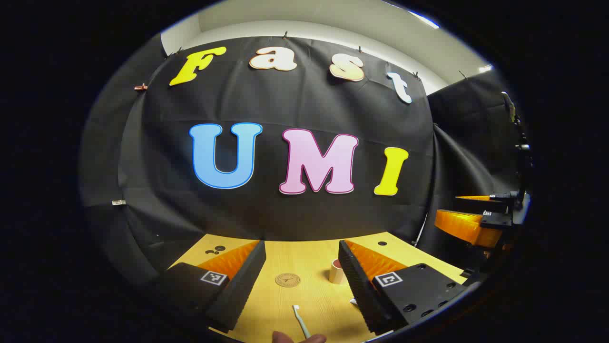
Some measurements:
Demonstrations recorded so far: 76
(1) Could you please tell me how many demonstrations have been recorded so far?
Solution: 76 demonstrations
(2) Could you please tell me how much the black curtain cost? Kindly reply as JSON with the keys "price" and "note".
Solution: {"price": null, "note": "The price of the curtain can't be told from a photo."}
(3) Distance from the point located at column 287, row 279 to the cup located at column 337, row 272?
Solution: 19 cm.
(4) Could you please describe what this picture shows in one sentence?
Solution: A fisheye view shows a gripper with black and orange jaws over a light wooden table holding a few small items, with colourful letters on a black curtain behind it.
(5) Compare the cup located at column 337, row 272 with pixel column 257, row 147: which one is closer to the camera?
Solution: The cup located at column 337, row 272.
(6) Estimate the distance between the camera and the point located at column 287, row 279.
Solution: 43 cm.
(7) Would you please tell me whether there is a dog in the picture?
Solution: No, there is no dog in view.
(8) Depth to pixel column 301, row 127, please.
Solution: 63 cm.
